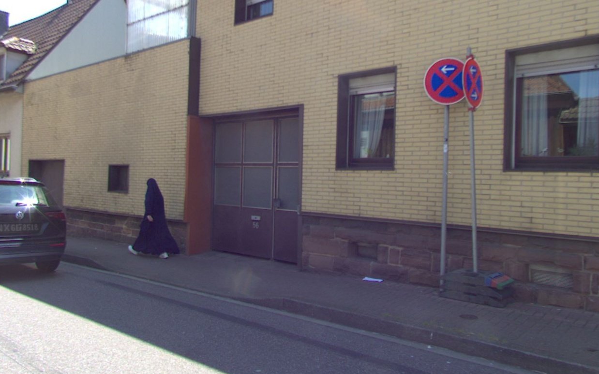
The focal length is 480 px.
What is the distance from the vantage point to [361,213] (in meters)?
7.22

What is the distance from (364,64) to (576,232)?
359cm

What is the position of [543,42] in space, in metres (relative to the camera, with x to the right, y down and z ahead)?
(2.84, -1.64, 5.63)

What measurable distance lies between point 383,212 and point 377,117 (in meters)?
1.67

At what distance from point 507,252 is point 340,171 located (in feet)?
8.65

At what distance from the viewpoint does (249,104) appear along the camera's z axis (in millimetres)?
8891

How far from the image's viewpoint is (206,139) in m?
9.98

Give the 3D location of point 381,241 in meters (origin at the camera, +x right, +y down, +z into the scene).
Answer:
(1.18, 0.77, 7.06)

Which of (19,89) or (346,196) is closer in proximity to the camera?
(346,196)

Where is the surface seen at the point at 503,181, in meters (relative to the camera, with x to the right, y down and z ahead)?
(2.49, -0.06, 5.92)

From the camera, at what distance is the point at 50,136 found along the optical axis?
45.1ft

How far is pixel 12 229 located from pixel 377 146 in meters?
5.56

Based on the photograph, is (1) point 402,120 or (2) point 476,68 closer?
(2) point 476,68

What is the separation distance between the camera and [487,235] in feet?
19.8

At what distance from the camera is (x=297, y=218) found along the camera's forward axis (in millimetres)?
8604

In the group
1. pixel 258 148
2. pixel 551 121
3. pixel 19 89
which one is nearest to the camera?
pixel 551 121

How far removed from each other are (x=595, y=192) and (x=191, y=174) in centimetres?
700

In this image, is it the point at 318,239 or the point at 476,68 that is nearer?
the point at 476,68

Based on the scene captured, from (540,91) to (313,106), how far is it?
3295 mm

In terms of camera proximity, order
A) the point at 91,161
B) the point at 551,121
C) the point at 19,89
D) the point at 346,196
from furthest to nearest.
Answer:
the point at 19,89
the point at 91,161
the point at 346,196
the point at 551,121

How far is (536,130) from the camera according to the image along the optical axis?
20.7 ft

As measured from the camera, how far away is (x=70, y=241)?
280 inches

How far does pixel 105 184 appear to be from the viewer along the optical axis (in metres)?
11.8
